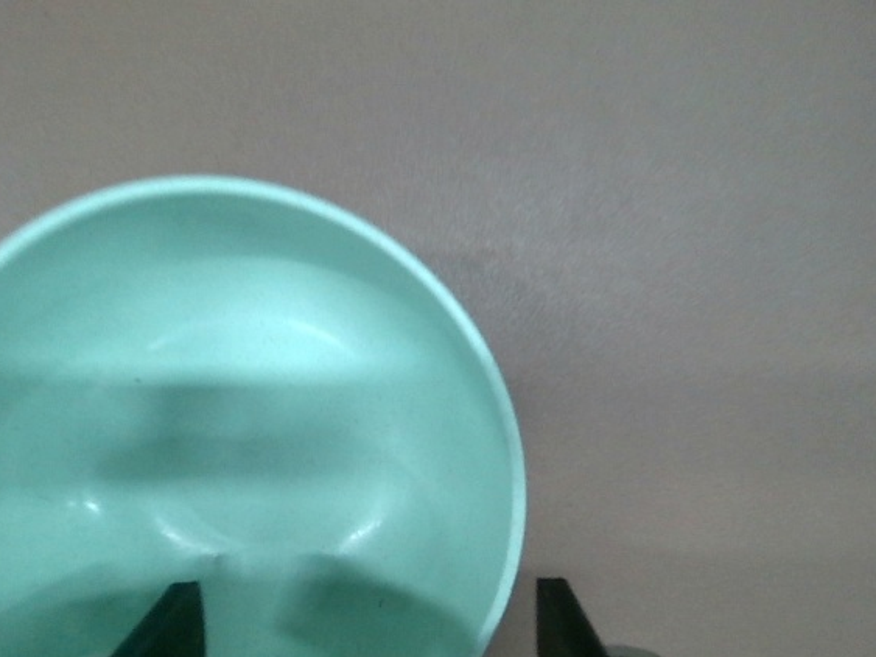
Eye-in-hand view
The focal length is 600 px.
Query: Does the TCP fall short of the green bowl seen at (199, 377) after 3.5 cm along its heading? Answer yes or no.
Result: no
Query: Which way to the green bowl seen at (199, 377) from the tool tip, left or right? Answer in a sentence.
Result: To reach the green bowl seen at (199, 377), the hand has to go left.
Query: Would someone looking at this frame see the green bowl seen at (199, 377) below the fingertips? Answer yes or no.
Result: No.
